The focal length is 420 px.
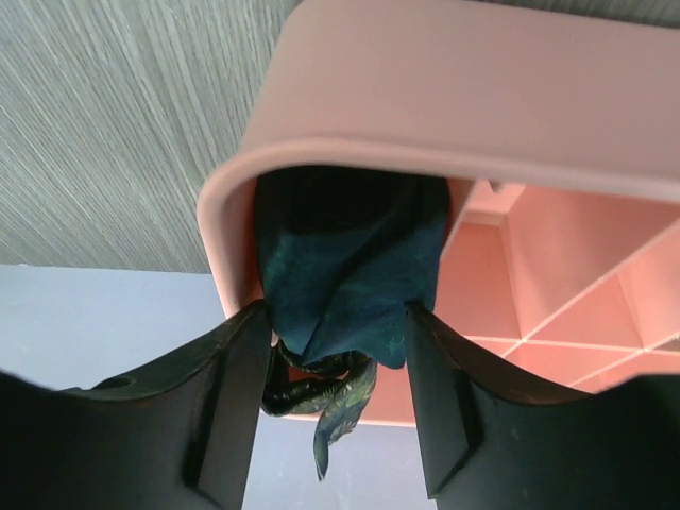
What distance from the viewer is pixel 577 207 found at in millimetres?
148

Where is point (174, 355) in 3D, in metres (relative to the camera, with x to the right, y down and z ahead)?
(-0.036, 0.022, 0.089)

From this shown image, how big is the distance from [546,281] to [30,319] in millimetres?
328

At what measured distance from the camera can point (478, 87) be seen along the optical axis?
84mm

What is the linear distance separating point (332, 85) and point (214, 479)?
0.08 meters

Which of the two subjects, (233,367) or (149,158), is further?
(149,158)

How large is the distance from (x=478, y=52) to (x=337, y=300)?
7.5 centimetres

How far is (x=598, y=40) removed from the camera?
0.10 m

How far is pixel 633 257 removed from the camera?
0.396 ft

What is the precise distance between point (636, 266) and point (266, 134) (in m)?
0.19

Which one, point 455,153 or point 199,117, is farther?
point 199,117

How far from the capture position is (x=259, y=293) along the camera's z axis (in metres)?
0.14

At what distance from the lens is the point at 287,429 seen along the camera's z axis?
0.26 metres

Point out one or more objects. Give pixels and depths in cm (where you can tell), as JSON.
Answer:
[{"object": "bunched dark teal tie", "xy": [340, 267]}, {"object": "pink divided box", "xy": [446, 96], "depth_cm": 8.1}]

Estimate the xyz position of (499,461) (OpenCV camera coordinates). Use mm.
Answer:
(23, 31, 61)

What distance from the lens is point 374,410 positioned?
25.1 centimetres

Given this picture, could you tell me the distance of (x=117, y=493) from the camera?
0.183 feet
